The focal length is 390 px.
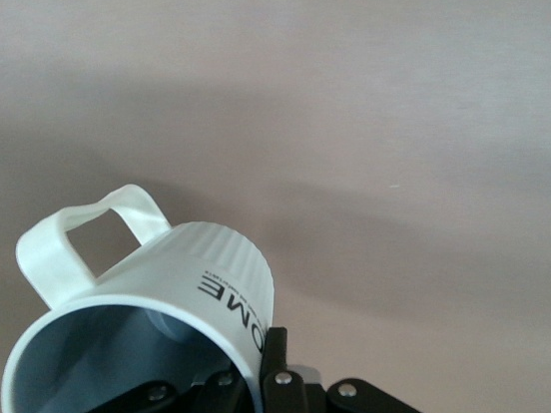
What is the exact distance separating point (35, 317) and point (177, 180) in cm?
19.7

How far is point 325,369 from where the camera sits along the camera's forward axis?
1.153 ft

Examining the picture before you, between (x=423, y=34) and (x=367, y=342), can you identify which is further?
(x=367, y=342)

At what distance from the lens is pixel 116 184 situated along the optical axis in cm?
31.8

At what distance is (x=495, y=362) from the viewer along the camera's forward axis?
334mm

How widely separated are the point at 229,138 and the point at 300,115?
58mm

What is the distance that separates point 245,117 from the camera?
0.29m

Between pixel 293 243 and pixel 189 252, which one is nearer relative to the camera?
pixel 189 252

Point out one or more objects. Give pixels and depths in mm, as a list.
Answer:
- cup (168, 284): 121 mm

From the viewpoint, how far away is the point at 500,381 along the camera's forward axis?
339mm

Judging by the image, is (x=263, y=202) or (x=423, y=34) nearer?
(x=423, y=34)

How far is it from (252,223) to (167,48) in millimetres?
147

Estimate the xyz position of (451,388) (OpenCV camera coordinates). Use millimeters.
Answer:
(161, 167, 345)

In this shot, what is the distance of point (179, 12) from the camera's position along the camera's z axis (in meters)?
0.28

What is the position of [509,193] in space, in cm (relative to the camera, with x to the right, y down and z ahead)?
(18.1, -1.0, 29.0)

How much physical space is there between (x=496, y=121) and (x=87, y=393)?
0.982 ft

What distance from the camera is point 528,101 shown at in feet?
0.89

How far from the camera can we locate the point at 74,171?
317 millimetres
